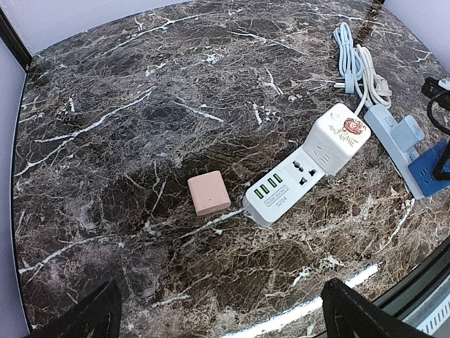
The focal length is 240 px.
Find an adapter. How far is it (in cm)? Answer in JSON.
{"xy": [338, 134], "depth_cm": 23.9}
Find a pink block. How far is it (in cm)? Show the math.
Pixel: (207, 186)
Edges: (203, 174), (214, 211)
Size in pixels = √((214 - 203)² + (211 - 174)²) = 39 px
Physical size ≈ 4.6 cm
Depth = focal length × physical size / size in pixels = 240 × 4.6 / 39 = 28.3 cm
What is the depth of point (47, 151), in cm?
32.7
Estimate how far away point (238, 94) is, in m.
0.370
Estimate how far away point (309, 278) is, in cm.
26.4
